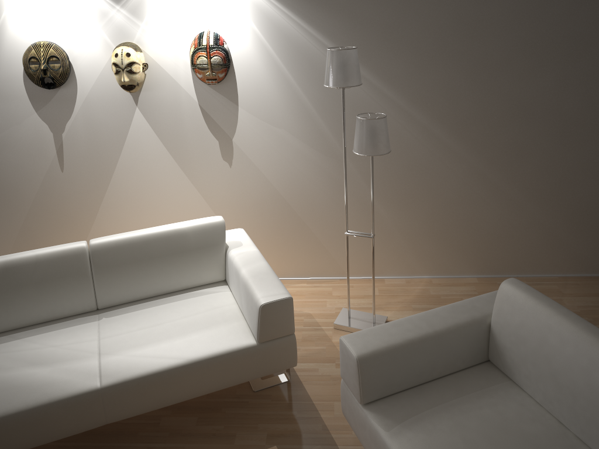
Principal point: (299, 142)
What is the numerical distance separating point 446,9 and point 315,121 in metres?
1.07

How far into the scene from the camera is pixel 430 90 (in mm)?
3261

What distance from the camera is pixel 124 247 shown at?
2.73m

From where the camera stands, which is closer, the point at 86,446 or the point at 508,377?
the point at 508,377

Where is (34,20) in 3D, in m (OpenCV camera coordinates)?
(-1.70, -0.79, 3.30)

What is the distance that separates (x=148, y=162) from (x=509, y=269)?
260 cm

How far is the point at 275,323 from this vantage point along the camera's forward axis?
2390 mm

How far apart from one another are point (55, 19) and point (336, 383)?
2763mm

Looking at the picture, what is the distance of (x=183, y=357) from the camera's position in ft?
7.57

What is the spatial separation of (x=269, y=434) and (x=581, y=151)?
252cm

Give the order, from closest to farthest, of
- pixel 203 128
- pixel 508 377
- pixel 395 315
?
1. pixel 508 377
2. pixel 395 315
3. pixel 203 128

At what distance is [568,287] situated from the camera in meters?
3.39

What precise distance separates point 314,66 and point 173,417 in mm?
2100

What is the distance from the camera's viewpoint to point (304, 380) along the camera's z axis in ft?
8.77

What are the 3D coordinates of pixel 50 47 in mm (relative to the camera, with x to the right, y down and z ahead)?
(-1609, -616, 3303)

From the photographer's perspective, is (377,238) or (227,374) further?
(377,238)

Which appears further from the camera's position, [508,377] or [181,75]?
[181,75]

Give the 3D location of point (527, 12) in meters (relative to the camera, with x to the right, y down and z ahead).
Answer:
(1.38, -0.79, 3.10)

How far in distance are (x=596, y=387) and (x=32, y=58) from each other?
3446 millimetres

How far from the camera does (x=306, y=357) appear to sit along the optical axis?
9.35ft

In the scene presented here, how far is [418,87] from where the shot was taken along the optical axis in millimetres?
3260

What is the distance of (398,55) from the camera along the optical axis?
10.5ft

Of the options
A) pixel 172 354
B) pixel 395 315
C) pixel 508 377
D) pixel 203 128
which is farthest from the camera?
pixel 203 128
